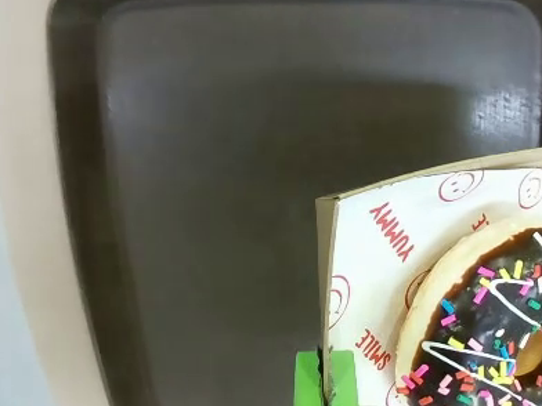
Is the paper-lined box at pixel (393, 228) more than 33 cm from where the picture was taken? No
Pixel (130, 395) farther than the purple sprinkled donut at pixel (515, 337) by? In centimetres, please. 18.1
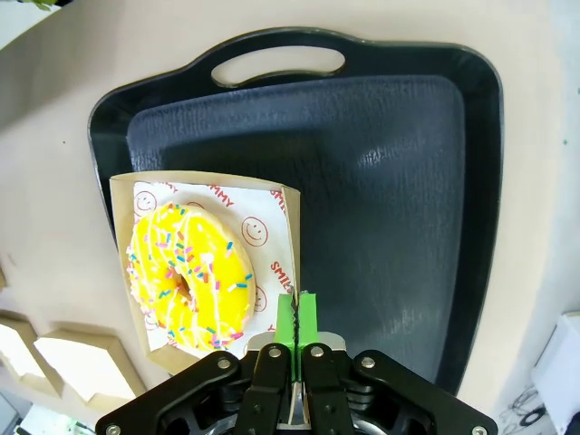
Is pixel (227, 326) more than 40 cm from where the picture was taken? No
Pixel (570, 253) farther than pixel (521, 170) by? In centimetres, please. 90.4
